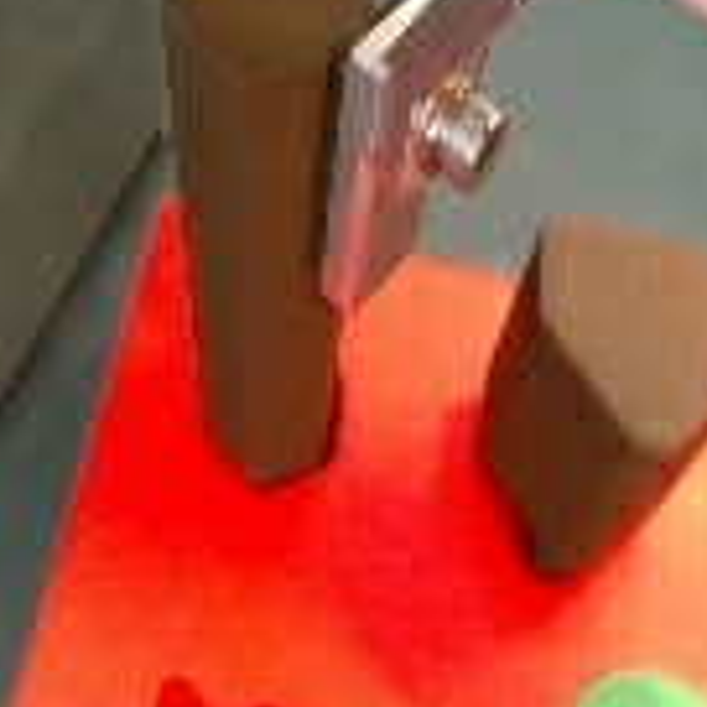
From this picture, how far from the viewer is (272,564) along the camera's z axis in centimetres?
18.3

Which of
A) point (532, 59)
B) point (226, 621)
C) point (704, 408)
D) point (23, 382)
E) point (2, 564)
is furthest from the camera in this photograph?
point (532, 59)

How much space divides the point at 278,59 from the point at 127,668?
0.347 feet

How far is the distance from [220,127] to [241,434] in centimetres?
6.7

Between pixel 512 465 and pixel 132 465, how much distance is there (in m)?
0.09

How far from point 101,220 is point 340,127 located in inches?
6.91

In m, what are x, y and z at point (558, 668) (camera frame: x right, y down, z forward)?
(0.044, 0.052, 0.186)

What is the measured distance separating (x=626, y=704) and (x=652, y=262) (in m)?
0.07

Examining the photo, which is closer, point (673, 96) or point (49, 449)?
point (49, 449)

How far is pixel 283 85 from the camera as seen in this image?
0.363 feet

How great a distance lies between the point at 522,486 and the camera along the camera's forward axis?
0.18 meters

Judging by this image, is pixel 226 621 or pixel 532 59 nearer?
pixel 226 621

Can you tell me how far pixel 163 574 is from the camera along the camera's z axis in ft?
0.58

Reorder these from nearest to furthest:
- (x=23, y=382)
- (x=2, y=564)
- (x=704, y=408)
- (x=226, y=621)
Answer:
(x=704, y=408)
(x=226, y=621)
(x=2, y=564)
(x=23, y=382)

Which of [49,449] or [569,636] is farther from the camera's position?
[49,449]

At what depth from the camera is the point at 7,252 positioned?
24.2 cm

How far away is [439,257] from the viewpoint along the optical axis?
0.968 ft

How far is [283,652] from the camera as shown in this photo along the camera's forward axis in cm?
17.5

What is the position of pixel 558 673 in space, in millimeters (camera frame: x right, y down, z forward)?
(44, 52, 186)

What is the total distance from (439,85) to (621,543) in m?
0.11

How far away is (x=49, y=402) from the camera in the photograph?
246mm

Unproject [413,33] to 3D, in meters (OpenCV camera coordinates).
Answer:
(0.007, -0.031, 0.106)

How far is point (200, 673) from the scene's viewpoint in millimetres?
170
